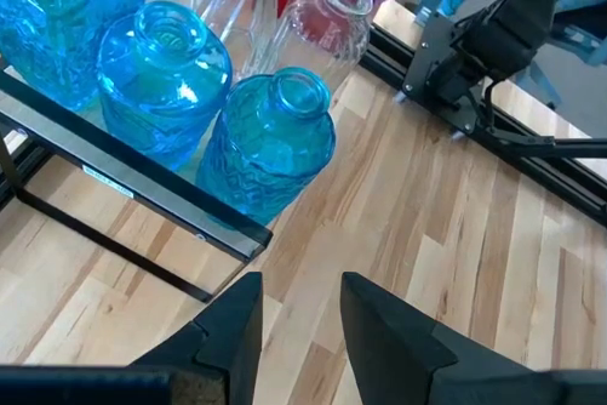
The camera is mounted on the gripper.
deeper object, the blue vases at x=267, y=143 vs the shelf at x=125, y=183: the shelf
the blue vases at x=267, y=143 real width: 0.06 meters
